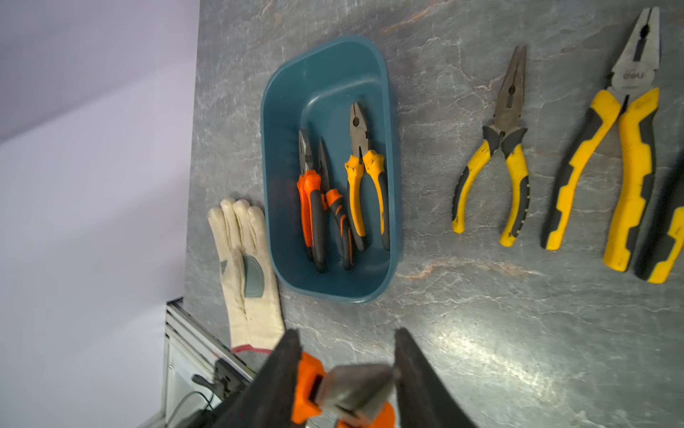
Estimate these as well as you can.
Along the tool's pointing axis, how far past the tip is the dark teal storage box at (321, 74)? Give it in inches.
10.2 in.

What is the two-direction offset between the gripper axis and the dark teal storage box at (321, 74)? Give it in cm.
2.8 cm left, 9.3 cm up.

